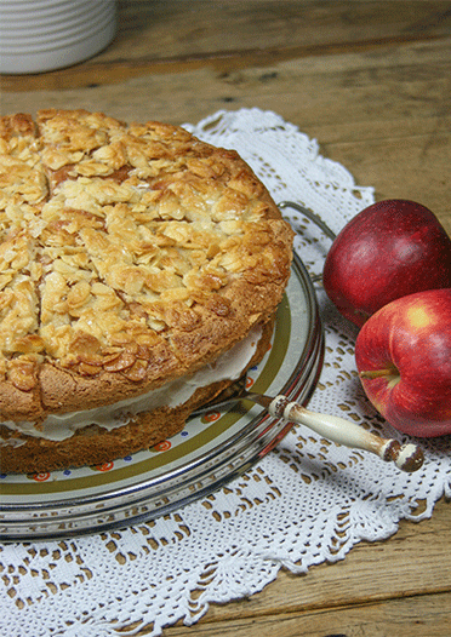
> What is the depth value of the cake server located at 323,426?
74 cm
